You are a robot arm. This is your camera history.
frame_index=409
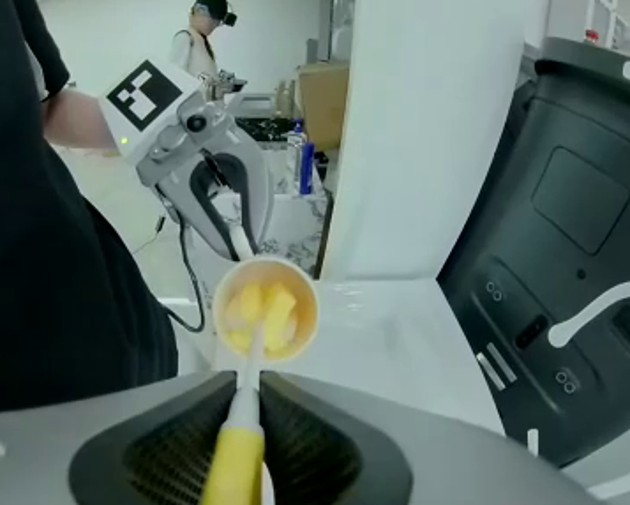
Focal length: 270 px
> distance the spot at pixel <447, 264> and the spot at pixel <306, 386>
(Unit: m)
0.68 m.
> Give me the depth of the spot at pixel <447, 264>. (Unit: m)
0.68 m.
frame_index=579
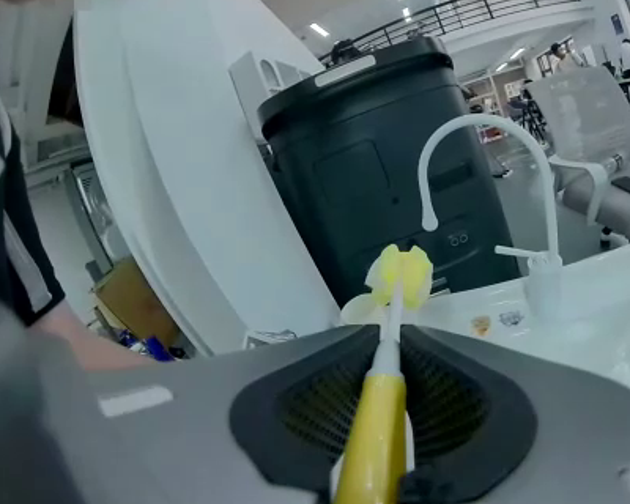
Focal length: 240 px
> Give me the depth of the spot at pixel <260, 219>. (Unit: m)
0.50 m.
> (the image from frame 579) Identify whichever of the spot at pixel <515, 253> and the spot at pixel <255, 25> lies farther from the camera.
The spot at pixel <255, 25>.
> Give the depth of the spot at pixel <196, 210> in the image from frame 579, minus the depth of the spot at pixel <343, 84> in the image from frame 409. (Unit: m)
-0.92 m.
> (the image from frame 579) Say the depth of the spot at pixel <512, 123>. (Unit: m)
0.19 m.
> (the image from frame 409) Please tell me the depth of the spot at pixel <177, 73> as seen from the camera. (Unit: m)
0.18 m.
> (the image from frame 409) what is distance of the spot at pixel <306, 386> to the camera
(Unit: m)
0.10 m.
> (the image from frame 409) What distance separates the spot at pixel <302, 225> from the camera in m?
0.88 m.
